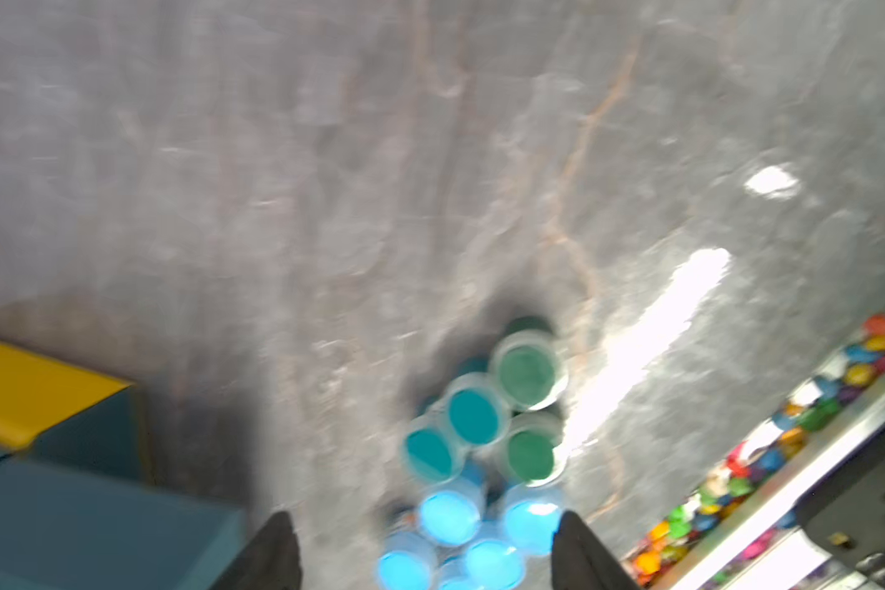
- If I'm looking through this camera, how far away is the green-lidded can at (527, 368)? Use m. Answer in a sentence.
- I'd estimate 0.192 m.
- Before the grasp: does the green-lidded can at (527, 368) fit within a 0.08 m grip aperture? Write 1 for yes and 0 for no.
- 1
